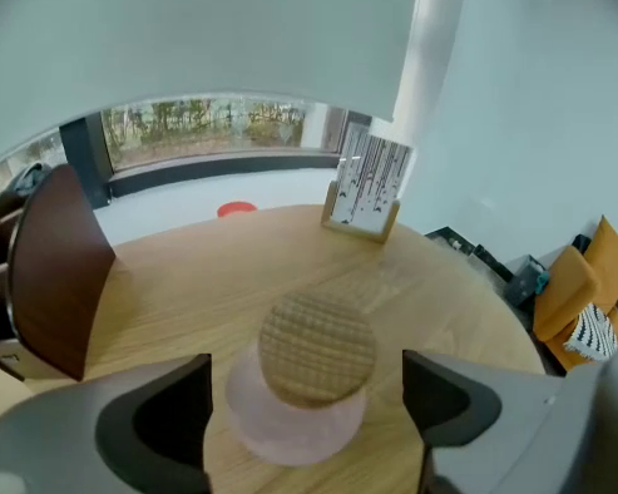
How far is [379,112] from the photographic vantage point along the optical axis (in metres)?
0.524

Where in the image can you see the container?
[293, 416]

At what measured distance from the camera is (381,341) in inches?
5.98

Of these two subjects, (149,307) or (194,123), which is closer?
(149,307)

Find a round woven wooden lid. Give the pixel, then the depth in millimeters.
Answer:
(316, 346), 143 millimeters

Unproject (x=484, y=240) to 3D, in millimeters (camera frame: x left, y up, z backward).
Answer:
(-1192, 68, -1013)

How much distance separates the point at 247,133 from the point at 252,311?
0.750m

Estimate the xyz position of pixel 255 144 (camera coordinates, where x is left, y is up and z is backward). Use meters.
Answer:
(0.218, 0.417, -0.712)

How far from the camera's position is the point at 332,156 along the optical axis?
77.5 cm

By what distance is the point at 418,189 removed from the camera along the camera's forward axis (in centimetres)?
82.3

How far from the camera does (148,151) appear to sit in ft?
1.624

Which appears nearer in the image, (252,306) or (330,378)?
(330,378)

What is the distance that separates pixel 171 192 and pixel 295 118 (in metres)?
0.588

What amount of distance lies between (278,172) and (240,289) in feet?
1.917

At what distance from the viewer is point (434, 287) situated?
215 millimetres

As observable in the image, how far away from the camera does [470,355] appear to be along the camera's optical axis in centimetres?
14.3

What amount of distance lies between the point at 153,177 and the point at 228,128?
0.334m

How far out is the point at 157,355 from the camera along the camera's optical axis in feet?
0.372

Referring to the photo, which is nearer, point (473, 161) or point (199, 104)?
point (199, 104)
